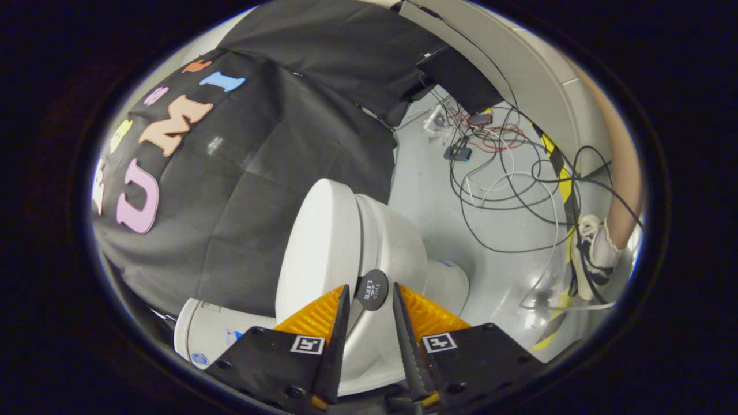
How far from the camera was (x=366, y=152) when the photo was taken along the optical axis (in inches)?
37.05

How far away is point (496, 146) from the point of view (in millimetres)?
459

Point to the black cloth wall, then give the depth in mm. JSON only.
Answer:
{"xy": [260, 143], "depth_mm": 664}

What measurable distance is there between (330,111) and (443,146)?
615mm

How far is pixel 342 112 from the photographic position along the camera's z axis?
2.991ft

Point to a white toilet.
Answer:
[398,242]

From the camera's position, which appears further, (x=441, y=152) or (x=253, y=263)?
(x=441, y=152)

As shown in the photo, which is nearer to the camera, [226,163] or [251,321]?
[251,321]

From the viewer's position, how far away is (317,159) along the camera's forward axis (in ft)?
2.694

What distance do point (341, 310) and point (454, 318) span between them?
2.72 inches

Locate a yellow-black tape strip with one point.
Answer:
(562,172)

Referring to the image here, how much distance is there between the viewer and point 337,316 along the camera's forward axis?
0.309 feet

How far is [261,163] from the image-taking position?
0.666 m

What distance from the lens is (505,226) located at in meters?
0.388

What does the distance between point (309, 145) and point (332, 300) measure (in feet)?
2.852

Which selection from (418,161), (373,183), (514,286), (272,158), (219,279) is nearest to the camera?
(514,286)

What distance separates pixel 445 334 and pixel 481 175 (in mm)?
557

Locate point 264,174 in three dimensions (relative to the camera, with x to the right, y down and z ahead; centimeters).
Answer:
(-44.8, -19.0, 67.2)

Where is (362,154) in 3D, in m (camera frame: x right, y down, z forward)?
(-0.055, -0.360, 0.927)

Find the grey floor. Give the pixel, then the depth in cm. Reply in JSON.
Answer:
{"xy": [426, 190], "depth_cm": 70.4}

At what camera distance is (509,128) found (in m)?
0.418
